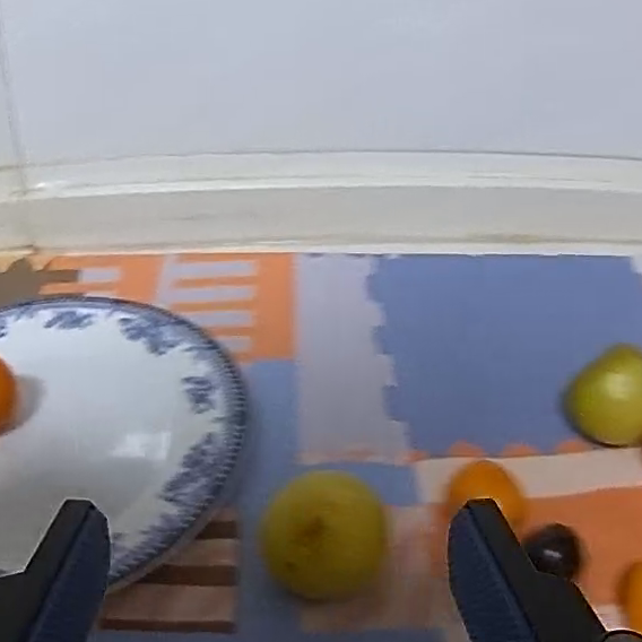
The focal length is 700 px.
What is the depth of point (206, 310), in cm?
41.0
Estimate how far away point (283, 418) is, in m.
0.33
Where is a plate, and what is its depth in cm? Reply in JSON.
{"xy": [201, 441], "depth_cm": 31.1}
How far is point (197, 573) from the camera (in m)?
0.26
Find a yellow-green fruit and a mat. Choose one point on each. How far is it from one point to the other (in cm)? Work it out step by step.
Yellow-green fruit: at (323, 534), depth ≈ 22.9 cm
Mat: at (493, 328), depth ≈ 38.9 cm
Offset in the image plane ≈ 12.8 cm
Depth offset = 38.9 - 22.9 = 16.0 cm
Total distance = √(offset in the image plane² + depth offset²) = √(12.8² + 16.0²) = 20.5 cm
